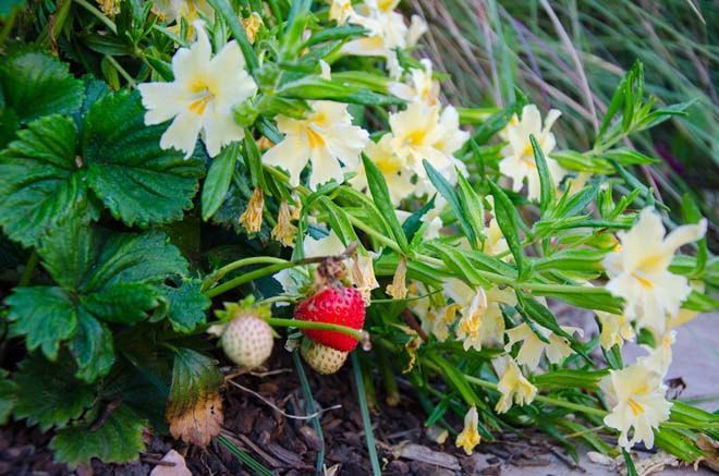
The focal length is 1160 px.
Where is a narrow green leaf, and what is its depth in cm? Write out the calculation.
Position in the image: (384, 200)
Edges: (363, 154), (405, 251)
Apparent size = sqrt((405 - 363)^2 + (251 - 154)^2) = 106 px
Real size ≈ 4.0 cm
Depth = focal length * real size / apparent size = 1160 * 4.0 / 106 = 43.8 cm
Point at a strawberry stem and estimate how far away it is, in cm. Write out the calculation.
Position in the image: (316, 326)
Edges: (265, 319), (363, 333)
Apparent size = sqrt((363 - 265)^2 + (333 - 319)^2) = 99 px
Real size ≈ 3.3 cm
Depth = focal length * real size / apparent size = 1160 * 3.3 / 99 = 38.7 cm
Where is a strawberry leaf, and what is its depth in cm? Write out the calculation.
Position in the image: (135, 163)
Edges: (93, 105), (174, 219)
Apparent size = sqrt((174 - 93)^2 + (219 - 105)^2) = 140 px
Real size ≈ 5.1 cm
Depth = focal length * real size / apparent size = 1160 * 5.1 / 140 = 42.3 cm
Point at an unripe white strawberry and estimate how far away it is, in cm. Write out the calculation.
Position in the image: (247, 341)
Edges: (238, 317), (257, 366)
Apparent size = sqrt((257 - 238)^2 + (366 - 317)^2) = 53 px
Real size ≈ 1.7 cm
Depth = focal length * real size / apparent size = 1160 * 1.7 / 53 = 37.2 cm
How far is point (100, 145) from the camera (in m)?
0.419
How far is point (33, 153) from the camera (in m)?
0.398
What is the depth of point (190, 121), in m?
0.391
